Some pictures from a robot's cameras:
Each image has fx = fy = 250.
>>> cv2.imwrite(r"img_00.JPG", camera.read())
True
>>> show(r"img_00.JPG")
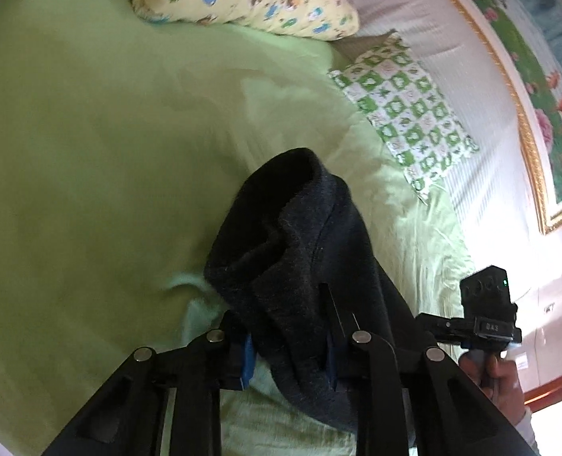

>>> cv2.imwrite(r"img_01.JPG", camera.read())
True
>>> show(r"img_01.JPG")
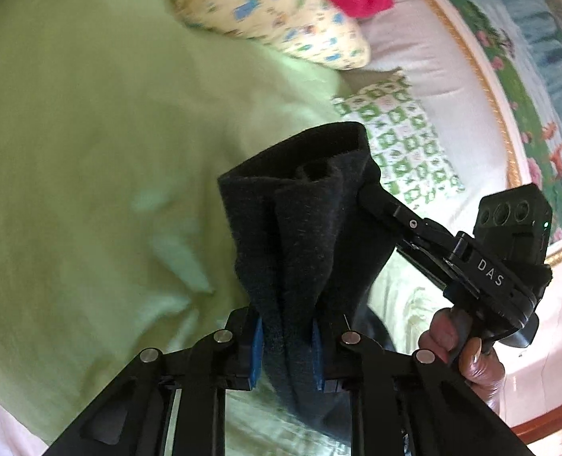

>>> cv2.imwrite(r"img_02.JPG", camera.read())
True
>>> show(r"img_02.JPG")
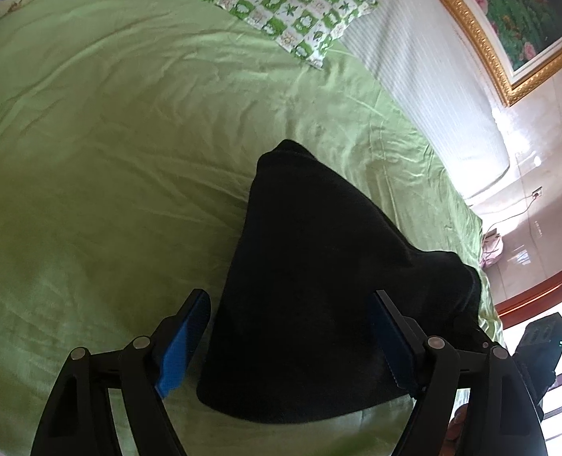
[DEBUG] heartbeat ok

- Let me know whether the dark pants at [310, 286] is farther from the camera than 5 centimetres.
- yes
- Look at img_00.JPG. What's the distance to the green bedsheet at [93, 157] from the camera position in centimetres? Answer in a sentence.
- From where the picture was taken, the green bedsheet at [93, 157] is about 9.6 centimetres away.
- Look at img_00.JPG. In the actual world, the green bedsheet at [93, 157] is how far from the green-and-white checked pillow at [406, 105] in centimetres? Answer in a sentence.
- In the real scene, the green bedsheet at [93, 157] and the green-and-white checked pillow at [406, 105] are separated by 55.1 centimetres, point to point.
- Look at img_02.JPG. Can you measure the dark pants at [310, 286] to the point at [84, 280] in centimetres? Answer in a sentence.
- The dark pants at [310, 286] and the point at [84, 280] are 11.4 centimetres apart.
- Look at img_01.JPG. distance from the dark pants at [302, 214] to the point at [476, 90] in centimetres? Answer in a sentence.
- The actual distance between the dark pants at [302, 214] and the point at [476, 90] is close to 77.0 centimetres.
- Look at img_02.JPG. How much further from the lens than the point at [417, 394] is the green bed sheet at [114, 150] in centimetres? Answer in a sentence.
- The depth of the green bed sheet at [114, 150] minus the depth of the point at [417, 394] comes out to 7.3 centimetres.
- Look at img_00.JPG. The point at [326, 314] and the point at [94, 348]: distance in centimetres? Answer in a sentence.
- The segment joining the point at [326, 314] and the point at [94, 348] has a length of 10.2 centimetres.
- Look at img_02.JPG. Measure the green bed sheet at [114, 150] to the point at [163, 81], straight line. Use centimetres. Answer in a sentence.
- The 3D distance between the green bed sheet at [114, 150] and the point at [163, 81] comes to 9.5 centimetres.
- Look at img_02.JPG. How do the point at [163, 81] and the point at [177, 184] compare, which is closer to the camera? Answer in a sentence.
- For the point at [163, 81] versus the point at [177, 184], closer to the camera is the point at [177, 184].
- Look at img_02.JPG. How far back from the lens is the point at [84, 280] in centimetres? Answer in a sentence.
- The z-distance from the camera to the point at [84, 280] is 9.0 centimetres.
